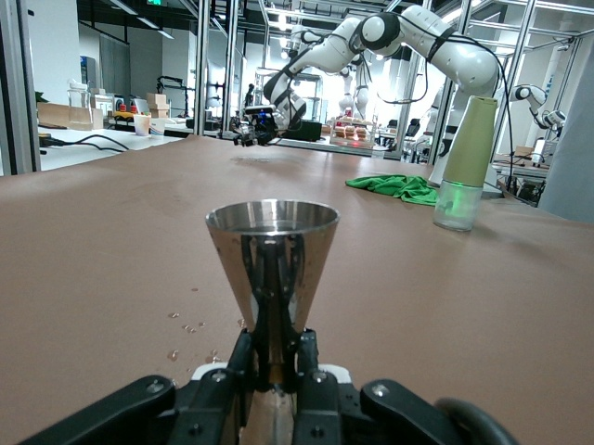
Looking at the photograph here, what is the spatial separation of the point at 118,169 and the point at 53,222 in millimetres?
397

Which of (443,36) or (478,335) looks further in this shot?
(443,36)

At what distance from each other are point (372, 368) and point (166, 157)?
97.0 cm

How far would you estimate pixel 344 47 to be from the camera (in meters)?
1.203

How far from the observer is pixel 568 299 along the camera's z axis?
0.418 metres

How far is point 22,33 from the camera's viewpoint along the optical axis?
1.798ft

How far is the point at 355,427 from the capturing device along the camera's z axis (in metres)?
0.108

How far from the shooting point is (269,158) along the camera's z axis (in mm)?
1329

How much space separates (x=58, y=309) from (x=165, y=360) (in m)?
0.109

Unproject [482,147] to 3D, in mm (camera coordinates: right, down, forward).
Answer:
(311, -134, 610)

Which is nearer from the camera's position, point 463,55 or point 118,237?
point 118,237

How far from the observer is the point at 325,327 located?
0.302 m

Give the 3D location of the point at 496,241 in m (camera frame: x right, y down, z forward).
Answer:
(0.338, 0.026, 0.616)

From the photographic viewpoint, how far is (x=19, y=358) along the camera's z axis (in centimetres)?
22.5

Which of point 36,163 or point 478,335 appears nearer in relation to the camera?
point 478,335

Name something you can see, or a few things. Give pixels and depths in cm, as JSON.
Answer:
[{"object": "tall yellowish-green bottle", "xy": [464, 153], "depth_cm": 62.0}, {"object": "silvery metal cup", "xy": [271, 251], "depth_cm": 11.0}, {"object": "crumpled green cloth", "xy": [394, 185], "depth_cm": 90.7}]

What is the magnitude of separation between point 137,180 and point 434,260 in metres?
0.582

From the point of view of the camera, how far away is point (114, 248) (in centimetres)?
39.8
